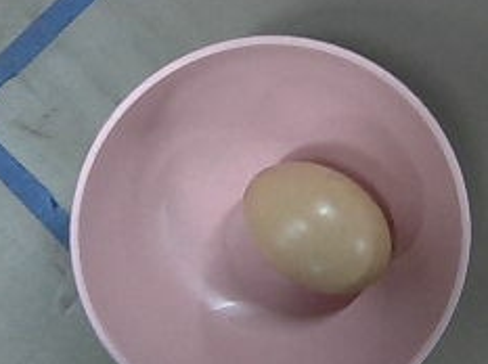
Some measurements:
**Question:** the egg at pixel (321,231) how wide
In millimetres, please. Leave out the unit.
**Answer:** 56

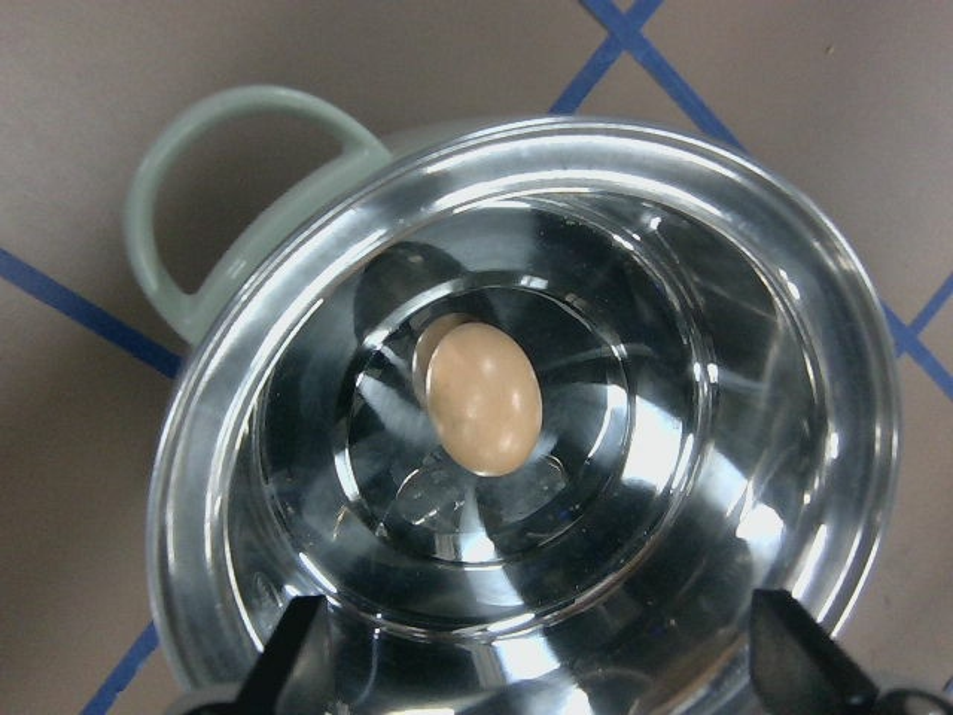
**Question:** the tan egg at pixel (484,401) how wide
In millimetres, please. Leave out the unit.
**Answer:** 40

